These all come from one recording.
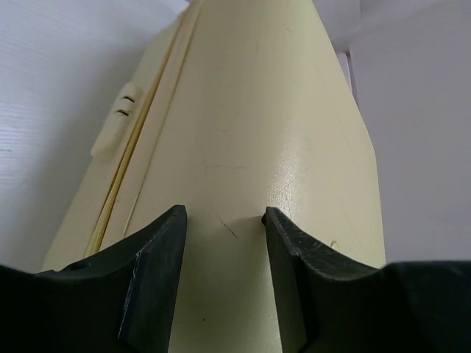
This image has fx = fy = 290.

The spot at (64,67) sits 0.30 m from the camera.
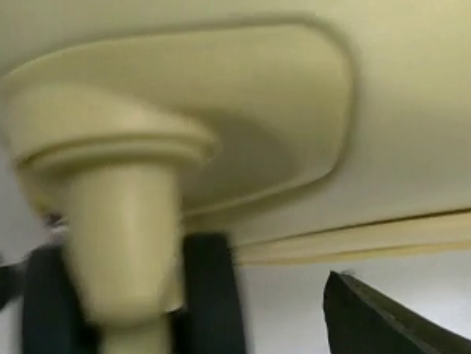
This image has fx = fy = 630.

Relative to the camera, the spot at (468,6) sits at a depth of 0.13 m.
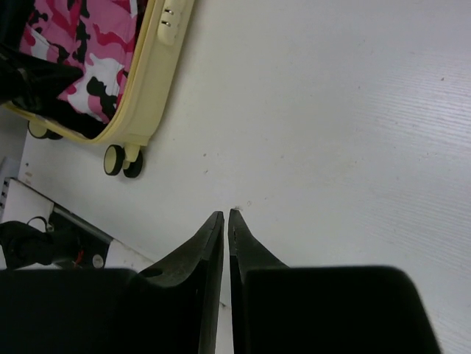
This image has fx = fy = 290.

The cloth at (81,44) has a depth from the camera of 0.48 m.
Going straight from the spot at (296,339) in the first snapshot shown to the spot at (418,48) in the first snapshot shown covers 0.87 m.
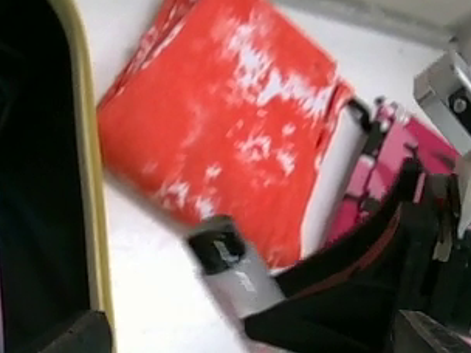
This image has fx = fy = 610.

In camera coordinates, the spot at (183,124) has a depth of 0.59 m.
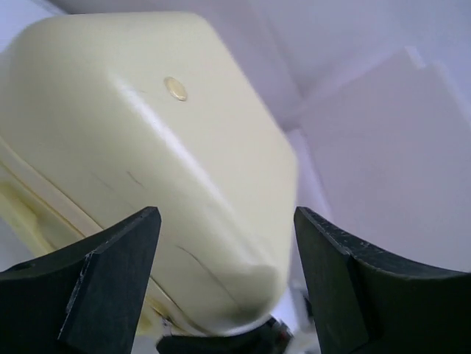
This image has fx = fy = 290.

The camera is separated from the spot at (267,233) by 0.31 m.
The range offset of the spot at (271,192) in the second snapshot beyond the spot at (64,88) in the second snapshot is 0.03 m.
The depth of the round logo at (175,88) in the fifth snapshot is 0.29 m.
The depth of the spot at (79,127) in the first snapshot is 0.30 m.
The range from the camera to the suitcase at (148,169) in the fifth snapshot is 0.23 m.
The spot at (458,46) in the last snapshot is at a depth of 0.94 m.
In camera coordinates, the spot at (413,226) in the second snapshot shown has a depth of 0.19 m.
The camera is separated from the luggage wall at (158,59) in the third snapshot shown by 0.42 m.
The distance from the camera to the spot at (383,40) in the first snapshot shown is 0.77 m.
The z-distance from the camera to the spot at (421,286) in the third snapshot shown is 0.33 m.
